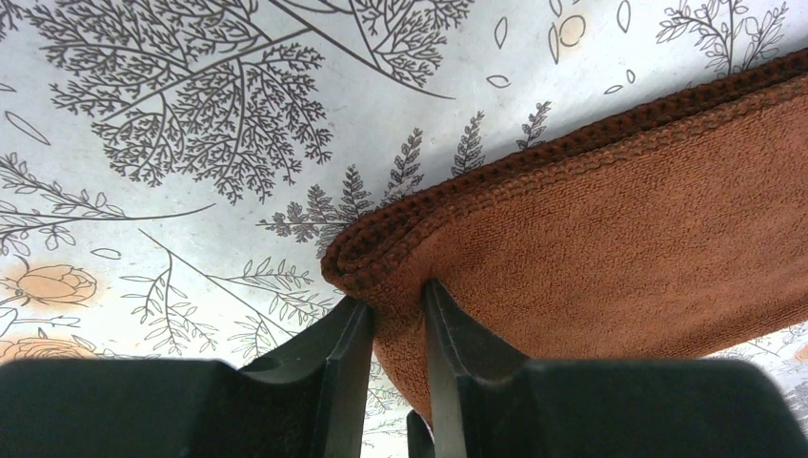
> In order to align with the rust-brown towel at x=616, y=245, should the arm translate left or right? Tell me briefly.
Easy: right.
